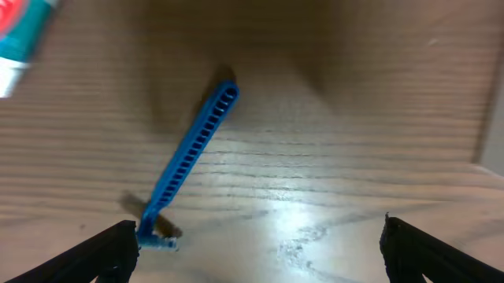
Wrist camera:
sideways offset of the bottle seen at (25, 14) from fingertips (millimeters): left 106
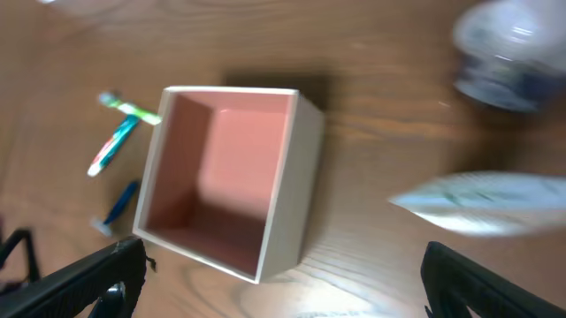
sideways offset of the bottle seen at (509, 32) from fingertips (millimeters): right 141
